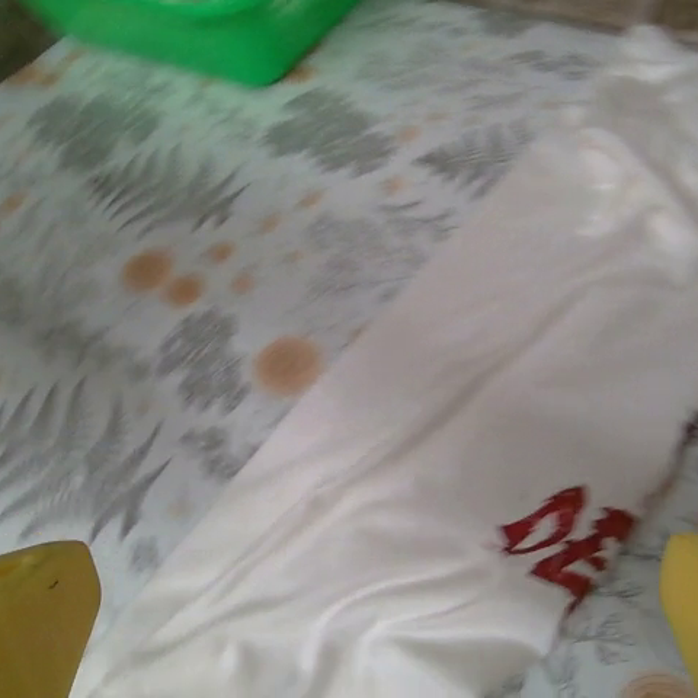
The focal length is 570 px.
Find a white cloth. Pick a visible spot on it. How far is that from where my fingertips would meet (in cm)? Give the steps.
Where the fingertips would meet: at (379, 564), depth ≈ 9.3 cm
White cloth: at (540, 364), depth ≈ 32.7 cm
Ahead = object depth - fingertip depth = 32.7 - 9.3 = 23.4 cm
Right of the fingertips ≈ 9.6 cm
Down from the fingertips ≈ -2.7 cm
Total distance = √(ahead² + right² + down²) = √(23.4² + 9.6² + (-2.7)²) = 25.4 cm
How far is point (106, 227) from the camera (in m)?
0.45
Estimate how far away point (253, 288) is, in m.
0.39
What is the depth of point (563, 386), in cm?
31.8
